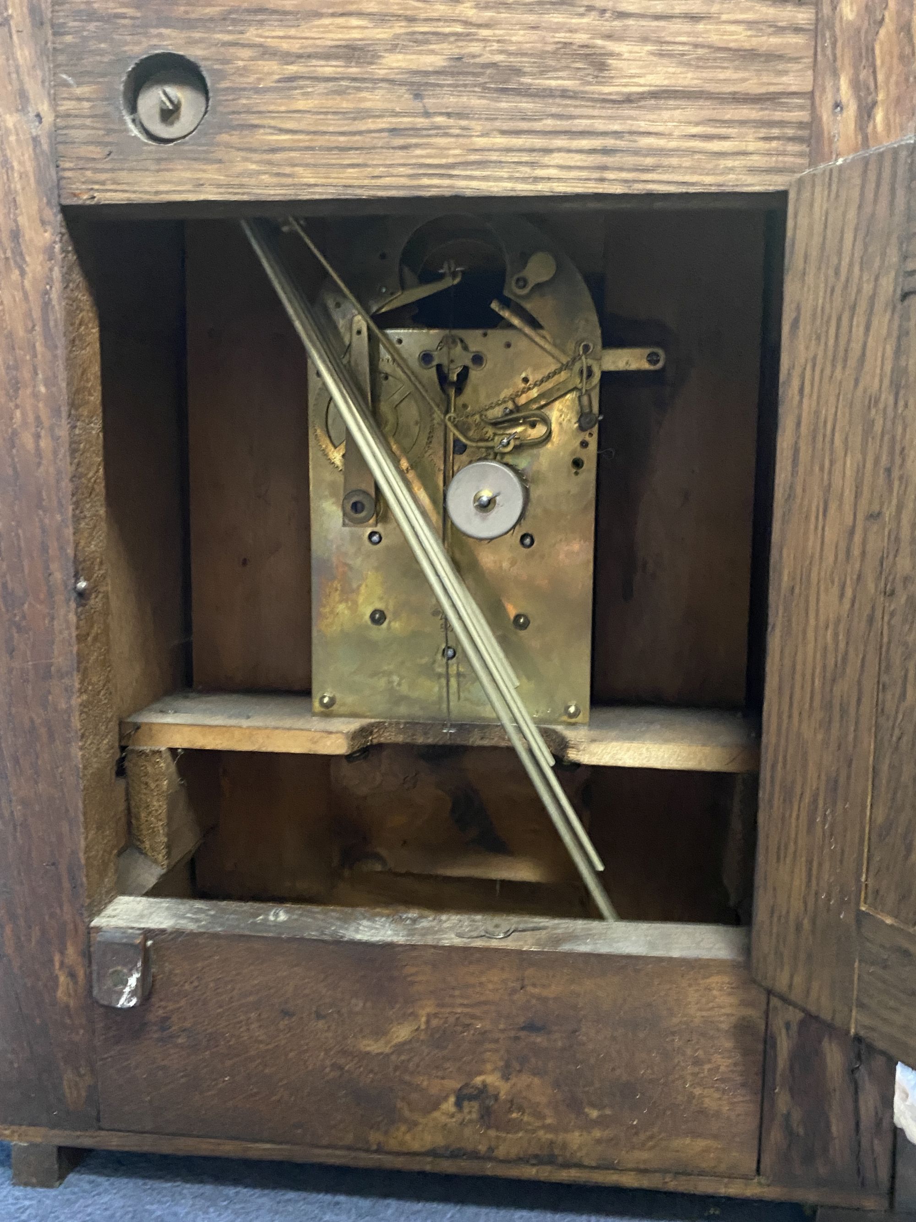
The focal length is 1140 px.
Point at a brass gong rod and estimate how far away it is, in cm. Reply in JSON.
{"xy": [436, 567], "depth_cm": 43.7}
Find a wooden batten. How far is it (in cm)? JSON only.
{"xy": [351, 736], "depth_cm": 46.1}
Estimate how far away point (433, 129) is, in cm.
37.0
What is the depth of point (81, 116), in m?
0.381
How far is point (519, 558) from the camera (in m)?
0.471
